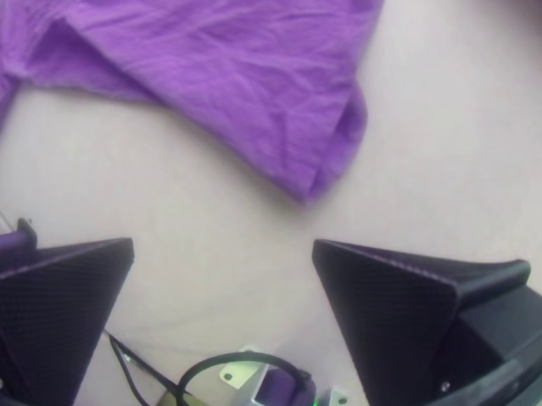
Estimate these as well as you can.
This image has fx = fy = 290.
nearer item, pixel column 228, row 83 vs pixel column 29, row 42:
pixel column 228, row 83
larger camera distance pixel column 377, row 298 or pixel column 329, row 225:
pixel column 329, row 225
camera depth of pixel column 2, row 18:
253 mm
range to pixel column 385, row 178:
184 mm
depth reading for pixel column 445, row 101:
166 mm
